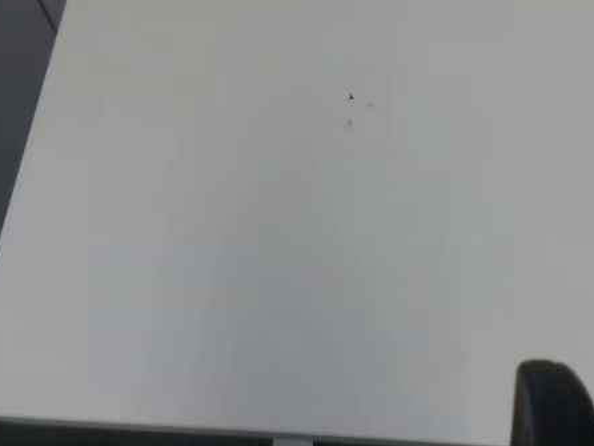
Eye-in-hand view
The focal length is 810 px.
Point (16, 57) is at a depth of 1180 mm.
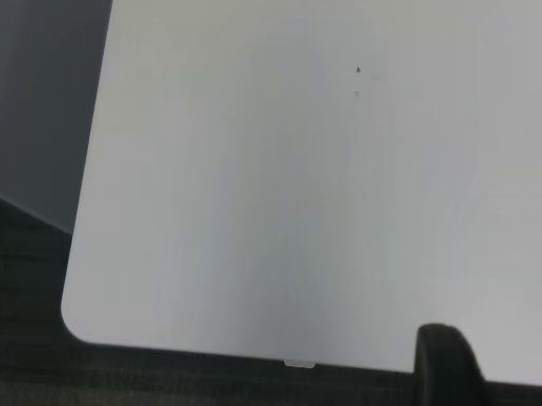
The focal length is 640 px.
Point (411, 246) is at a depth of 481 mm.
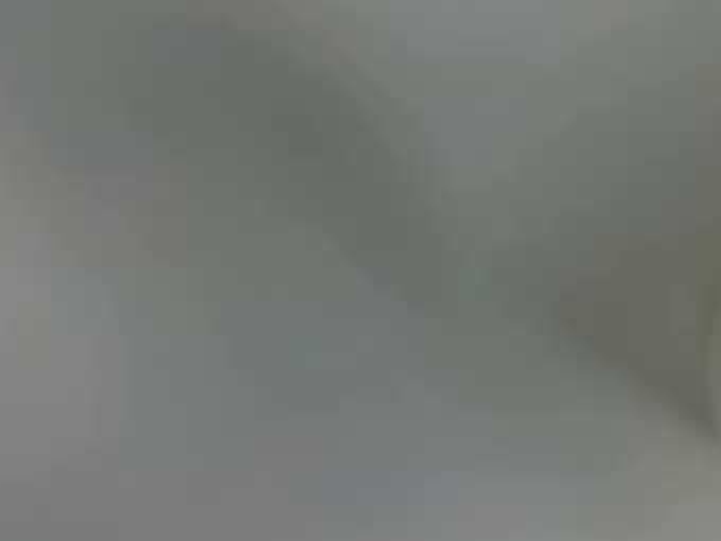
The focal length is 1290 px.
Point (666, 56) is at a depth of 239 mm.
